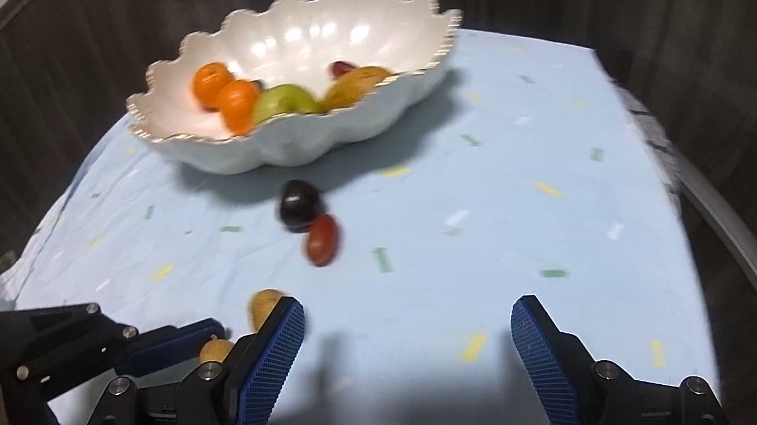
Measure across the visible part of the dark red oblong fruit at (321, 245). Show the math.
True size ≈ 2.8 cm
Opposite edges: (315, 265), (331, 216)
Size in pixels = √((331 - 315)² + (265 - 216)²) = 52 px
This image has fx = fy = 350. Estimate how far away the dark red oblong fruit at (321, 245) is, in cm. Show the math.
Depth = focal length · true size / size in pixels = 350 · 2.8 / 52 = 18.8 cm
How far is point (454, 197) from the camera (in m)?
0.201
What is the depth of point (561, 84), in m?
0.281
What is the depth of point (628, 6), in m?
0.277
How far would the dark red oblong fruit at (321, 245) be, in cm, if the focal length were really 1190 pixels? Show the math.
Depth = focal length · true size / size in pixels = 1190 · 2.8 / 52 = 64.1 cm
